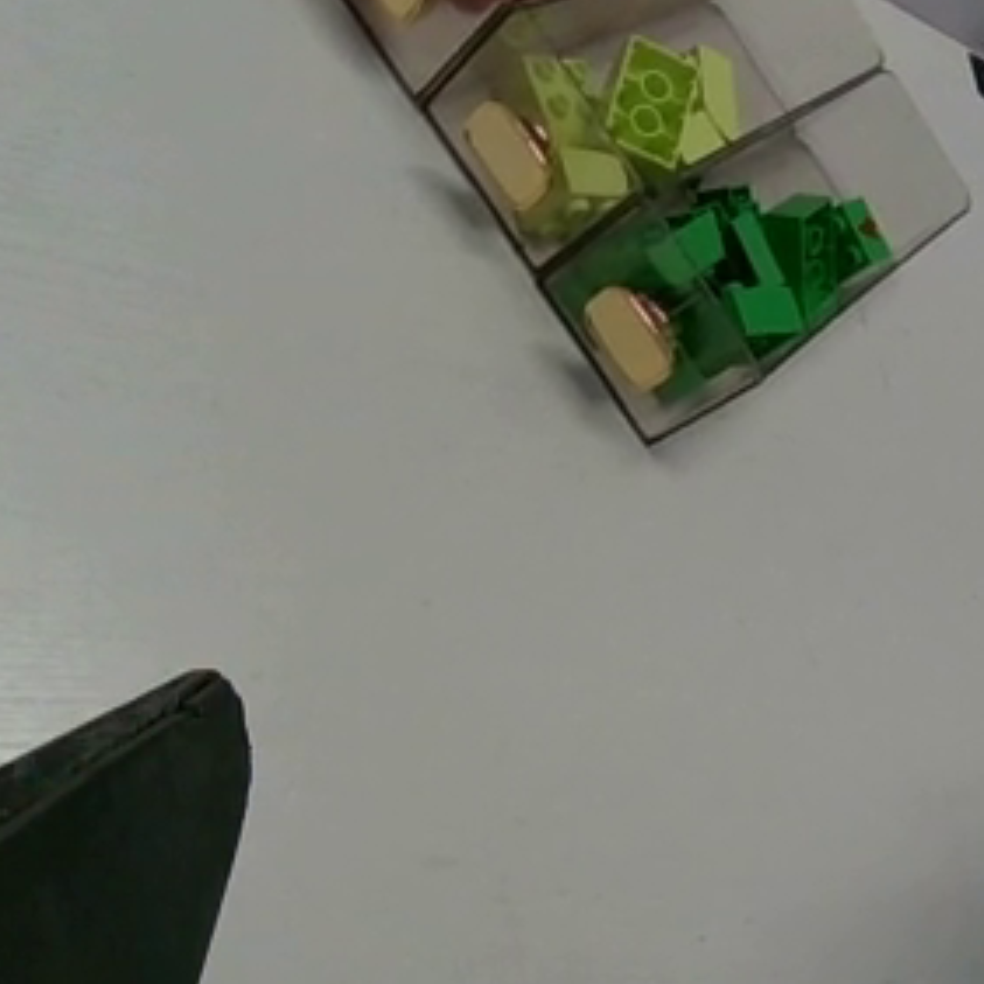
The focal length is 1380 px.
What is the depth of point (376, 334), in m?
0.472
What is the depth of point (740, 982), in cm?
47.8
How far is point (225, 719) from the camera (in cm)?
14.5
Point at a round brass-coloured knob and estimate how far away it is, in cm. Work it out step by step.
Pixel: (632, 330)
Edge pixels: (601, 291), (669, 376)
Size in the image = √((669 - 601)² + (376 - 291)²) = 109 px
Physical size ≈ 3.9 cm
Depth = focal length × physical size / size in the image = 1380 × 3.9 / 109 = 49.4 cm
